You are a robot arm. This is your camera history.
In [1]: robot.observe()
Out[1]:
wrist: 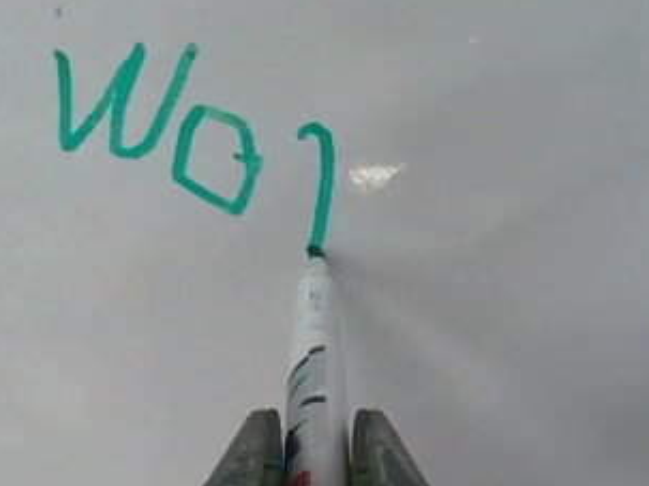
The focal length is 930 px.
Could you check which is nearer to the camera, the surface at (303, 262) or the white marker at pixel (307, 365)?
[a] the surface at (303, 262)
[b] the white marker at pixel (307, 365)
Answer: [b] the white marker at pixel (307, 365)
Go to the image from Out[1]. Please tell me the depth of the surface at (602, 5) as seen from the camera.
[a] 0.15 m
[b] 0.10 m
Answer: [a] 0.15 m
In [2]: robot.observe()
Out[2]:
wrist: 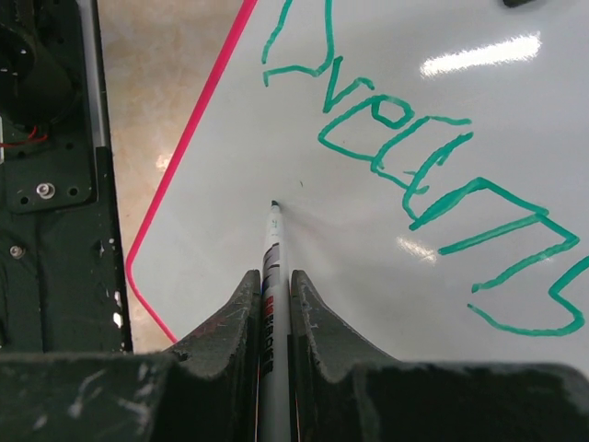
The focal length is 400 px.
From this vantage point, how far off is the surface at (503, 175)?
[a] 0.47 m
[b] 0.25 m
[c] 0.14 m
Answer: [c] 0.14 m
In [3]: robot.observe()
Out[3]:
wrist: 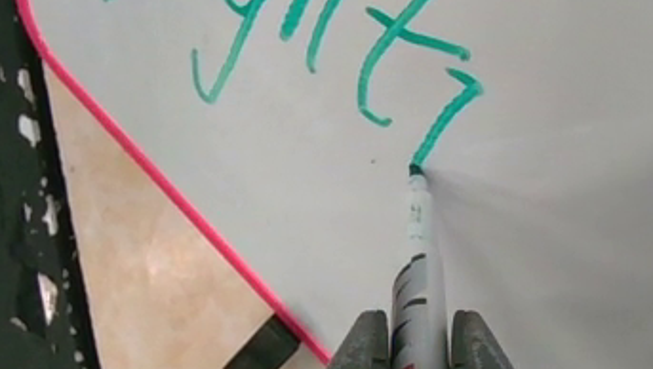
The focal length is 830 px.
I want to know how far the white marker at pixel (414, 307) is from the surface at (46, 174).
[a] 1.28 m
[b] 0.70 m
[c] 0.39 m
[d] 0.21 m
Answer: [d] 0.21 m
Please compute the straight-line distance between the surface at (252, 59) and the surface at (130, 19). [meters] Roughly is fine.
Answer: 0.05 m.
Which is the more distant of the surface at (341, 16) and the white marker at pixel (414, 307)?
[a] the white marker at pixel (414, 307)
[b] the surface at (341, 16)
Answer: [b] the surface at (341, 16)
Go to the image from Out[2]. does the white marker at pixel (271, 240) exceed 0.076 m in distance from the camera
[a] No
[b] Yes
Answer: [b] Yes
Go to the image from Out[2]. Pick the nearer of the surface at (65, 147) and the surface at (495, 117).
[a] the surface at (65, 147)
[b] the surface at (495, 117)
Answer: [b] the surface at (495, 117)
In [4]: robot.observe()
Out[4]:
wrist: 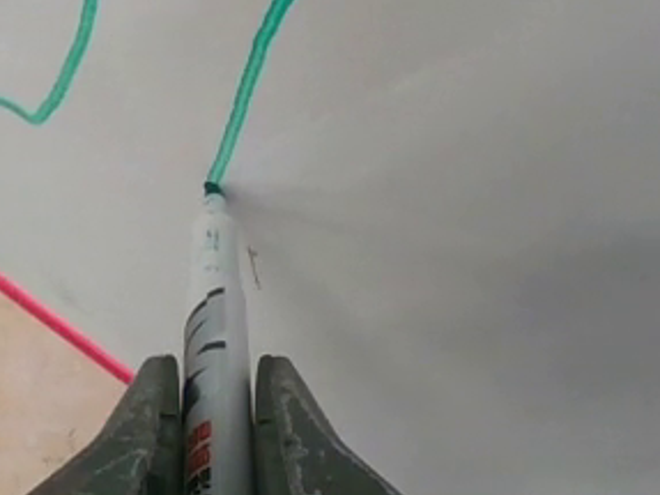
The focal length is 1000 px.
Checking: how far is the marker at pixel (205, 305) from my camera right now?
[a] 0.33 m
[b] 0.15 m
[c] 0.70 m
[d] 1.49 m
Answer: [b] 0.15 m
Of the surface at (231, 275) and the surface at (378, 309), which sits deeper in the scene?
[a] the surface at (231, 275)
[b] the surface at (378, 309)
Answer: [b] the surface at (378, 309)
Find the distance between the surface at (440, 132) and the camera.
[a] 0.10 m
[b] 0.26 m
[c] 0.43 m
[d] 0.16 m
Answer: [d] 0.16 m
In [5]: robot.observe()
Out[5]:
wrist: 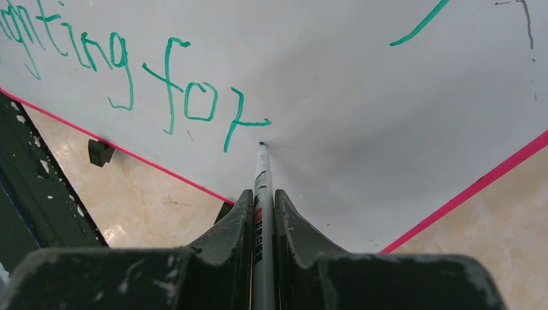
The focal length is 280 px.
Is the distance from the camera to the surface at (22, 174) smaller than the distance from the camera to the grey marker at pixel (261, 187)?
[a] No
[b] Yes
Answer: [a] No
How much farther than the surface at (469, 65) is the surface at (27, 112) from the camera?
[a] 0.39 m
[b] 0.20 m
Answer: [b] 0.20 m
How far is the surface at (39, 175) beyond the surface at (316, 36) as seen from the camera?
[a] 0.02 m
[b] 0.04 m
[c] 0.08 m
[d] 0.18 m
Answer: [d] 0.18 m
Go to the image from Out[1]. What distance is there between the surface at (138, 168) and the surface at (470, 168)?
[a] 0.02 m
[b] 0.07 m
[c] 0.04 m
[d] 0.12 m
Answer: [b] 0.07 m
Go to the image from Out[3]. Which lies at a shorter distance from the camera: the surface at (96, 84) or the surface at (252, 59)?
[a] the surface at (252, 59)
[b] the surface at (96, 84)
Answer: [a] the surface at (252, 59)
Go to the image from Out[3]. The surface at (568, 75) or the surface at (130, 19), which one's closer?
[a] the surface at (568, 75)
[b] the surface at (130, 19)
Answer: [a] the surface at (568, 75)
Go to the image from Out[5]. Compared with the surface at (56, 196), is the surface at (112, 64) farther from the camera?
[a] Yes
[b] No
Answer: [b] No
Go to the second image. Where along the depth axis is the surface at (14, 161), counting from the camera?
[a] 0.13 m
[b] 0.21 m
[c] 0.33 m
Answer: [c] 0.33 m
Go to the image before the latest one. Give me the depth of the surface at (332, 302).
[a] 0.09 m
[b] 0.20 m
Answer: [b] 0.20 m
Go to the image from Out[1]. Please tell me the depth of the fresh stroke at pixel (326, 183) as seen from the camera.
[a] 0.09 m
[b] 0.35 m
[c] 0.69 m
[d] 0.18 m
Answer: [d] 0.18 m
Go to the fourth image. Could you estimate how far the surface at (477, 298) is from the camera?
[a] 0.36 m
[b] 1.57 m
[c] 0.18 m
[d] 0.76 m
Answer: [c] 0.18 m
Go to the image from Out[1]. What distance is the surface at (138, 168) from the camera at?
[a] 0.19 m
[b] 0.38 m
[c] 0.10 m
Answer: [a] 0.19 m
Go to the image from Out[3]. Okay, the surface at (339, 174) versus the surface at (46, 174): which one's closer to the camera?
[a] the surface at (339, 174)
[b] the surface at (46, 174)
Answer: [a] the surface at (339, 174)
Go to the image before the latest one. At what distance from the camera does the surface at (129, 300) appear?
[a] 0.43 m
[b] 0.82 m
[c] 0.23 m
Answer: [c] 0.23 m
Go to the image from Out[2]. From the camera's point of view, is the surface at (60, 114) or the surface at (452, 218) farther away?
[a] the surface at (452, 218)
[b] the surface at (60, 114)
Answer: [b] the surface at (60, 114)
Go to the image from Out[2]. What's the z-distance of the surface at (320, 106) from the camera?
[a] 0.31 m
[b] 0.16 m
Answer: [b] 0.16 m
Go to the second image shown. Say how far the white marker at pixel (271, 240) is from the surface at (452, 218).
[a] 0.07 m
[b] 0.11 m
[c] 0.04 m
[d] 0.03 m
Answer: [a] 0.07 m
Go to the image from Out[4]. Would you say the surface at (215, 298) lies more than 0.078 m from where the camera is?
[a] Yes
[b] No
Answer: [a] Yes
